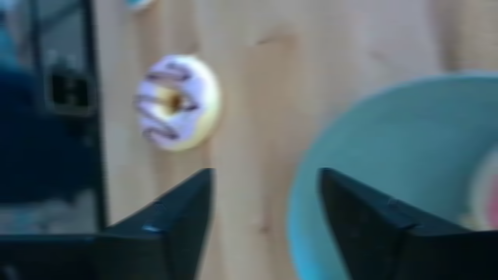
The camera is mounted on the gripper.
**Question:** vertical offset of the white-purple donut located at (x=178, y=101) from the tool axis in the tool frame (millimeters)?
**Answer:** Nudge it 9 millimeters up.

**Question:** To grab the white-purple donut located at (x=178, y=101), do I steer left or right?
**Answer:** Going by the photo, left.

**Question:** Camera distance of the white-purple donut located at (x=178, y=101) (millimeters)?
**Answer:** Roughly 223 millimeters from the viewpoint.

